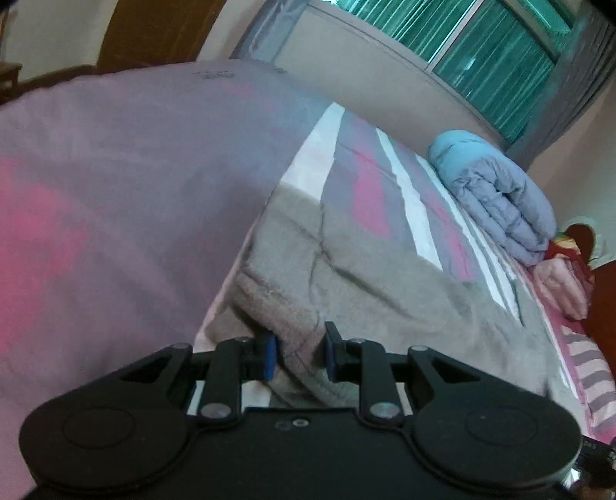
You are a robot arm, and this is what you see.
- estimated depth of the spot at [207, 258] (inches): 7.2
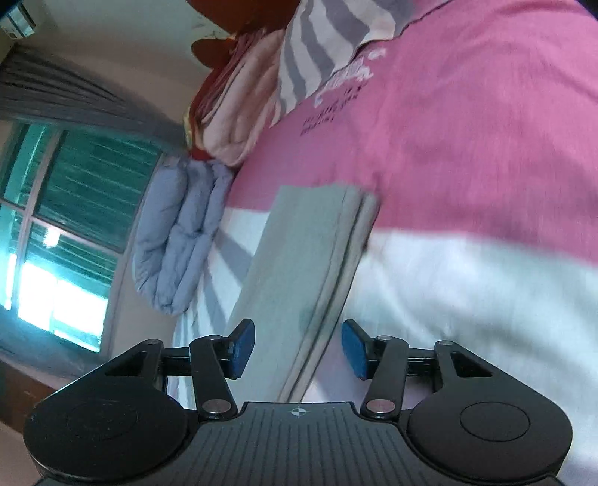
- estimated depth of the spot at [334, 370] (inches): 6.3
